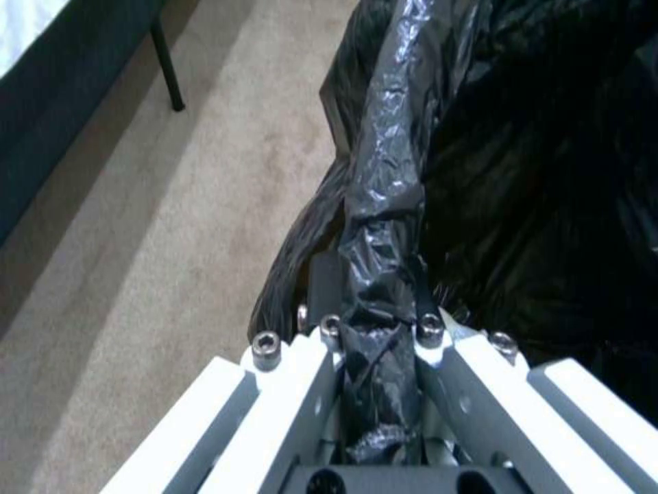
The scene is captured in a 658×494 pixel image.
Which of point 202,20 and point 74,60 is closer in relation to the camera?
point 74,60

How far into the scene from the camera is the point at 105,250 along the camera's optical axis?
2.024ft

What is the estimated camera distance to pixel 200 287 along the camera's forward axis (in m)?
0.598

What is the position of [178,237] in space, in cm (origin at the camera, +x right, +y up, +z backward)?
(-28.8, 1.2, -64.1)

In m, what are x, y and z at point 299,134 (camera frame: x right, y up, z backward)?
(-0.069, 0.195, -0.786)

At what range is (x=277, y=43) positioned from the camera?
0.940 metres

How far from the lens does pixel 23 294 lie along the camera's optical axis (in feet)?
1.866

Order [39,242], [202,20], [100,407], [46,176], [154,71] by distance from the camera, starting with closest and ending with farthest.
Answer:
[46,176] < [100,407] < [39,242] < [154,71] < [202,20]

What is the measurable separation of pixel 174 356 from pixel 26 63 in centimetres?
34.7

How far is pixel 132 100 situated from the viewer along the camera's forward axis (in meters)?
0.797

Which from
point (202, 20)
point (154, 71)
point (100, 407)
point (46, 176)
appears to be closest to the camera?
point (46, 176)

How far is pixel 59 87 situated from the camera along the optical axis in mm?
435

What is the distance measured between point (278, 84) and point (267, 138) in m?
0.152

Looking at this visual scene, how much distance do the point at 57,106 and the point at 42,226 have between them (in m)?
0.290

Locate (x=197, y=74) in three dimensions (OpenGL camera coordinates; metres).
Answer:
(-0.337, 0.330, -0.855)

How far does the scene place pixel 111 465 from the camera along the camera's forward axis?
47.0 cm

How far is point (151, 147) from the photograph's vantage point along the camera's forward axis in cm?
73.6

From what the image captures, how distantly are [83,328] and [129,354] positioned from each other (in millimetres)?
91

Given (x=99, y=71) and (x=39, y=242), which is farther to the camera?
(x=39, y=242)

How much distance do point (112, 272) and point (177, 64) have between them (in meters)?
0.471

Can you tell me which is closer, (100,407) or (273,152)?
(100,407)

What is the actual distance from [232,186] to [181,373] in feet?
0.989

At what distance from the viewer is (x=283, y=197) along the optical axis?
70.0 centimetres
